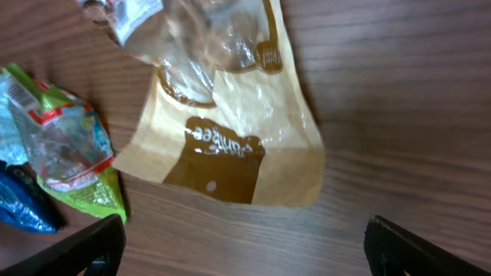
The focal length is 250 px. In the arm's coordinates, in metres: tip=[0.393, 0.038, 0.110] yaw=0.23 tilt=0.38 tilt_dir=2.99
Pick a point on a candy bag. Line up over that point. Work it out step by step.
Candy bag: at (28, 211)
Spot straight below the gripper: (294, 141)
Gap right in the image ≈ -0.355 m
Gap up in the image ≈ -0.137 m
Image right, in the arm's axes = (cos(yaw), sin(yaw)) = (cos(0.23), sin(0.23)) = (0.974, 0.228)
Image up, in the arm's axes = (-sin(yaw), cos(yaw)) = (-0.228, 0.974)
Move = gap right * image right + gap up * image up = -0.355 * (0.974, 0.228) + (-0.137) * (-0.228, 0.974) = (-0.315, -0.214) m
Goal = tip + move = (0.393, 0.038) + (-0.315, -0.214) = (0.078, -0.176) m
Distance to move = sqrt((-0.315)^2 + (-0.214)^2) = 0.381 m
Lined up before the move (within 0.02 m)? 0.381 >= 0.02, so no
